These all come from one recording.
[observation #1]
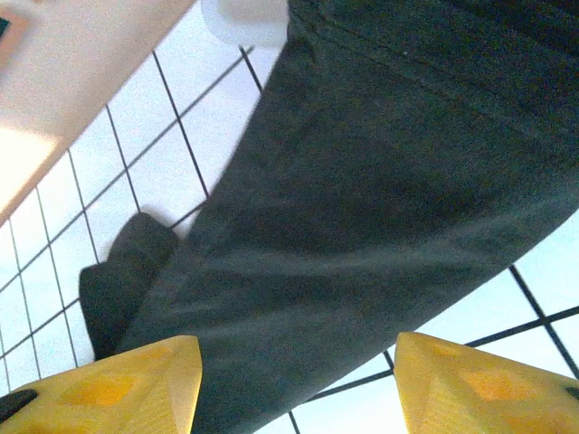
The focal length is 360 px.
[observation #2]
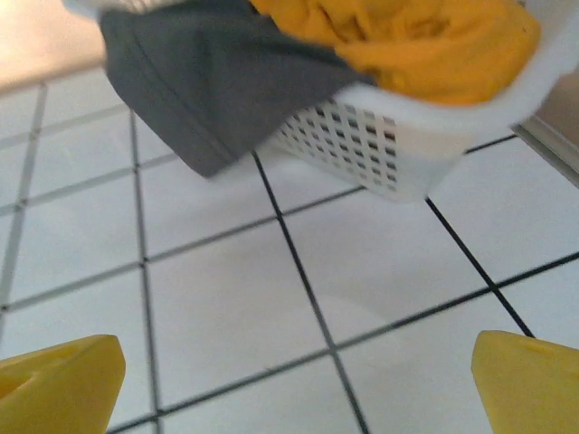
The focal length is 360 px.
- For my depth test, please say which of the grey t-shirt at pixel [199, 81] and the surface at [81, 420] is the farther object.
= grey t-shirt at pixel [199, 81]
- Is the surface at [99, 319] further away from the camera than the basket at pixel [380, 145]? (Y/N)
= Y
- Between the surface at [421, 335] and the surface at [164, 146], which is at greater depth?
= surface at [164, 146]
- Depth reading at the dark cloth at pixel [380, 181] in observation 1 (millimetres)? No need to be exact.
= 216
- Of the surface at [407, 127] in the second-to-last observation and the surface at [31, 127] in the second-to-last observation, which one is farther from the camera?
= surface at [31, 127] in the second-to-last observation
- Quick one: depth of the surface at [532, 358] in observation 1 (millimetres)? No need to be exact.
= 210
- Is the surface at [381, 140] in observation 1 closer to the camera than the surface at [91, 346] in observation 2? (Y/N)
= N
